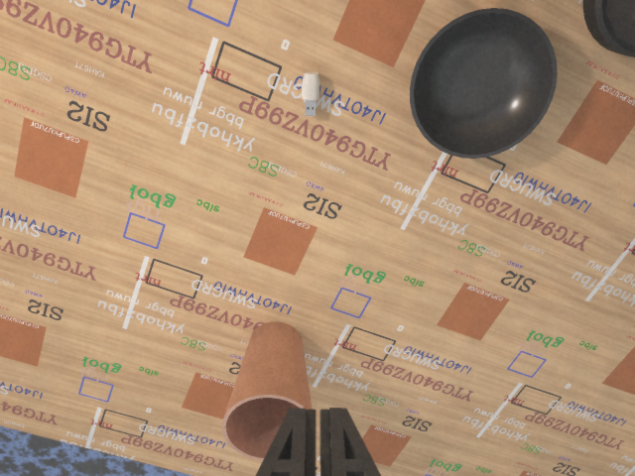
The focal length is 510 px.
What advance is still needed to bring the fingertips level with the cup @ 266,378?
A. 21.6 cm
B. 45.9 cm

A. 21.6 cm

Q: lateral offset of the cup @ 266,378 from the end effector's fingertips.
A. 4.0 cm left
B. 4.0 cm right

A. 4.0 cm left

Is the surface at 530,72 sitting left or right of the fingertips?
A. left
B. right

B. right

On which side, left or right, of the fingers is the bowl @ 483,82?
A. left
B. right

B. right

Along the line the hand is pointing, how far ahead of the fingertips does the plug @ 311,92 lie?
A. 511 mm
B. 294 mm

B. 294 mm

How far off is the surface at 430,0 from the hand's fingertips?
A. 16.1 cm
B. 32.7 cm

B. 32.7 cm

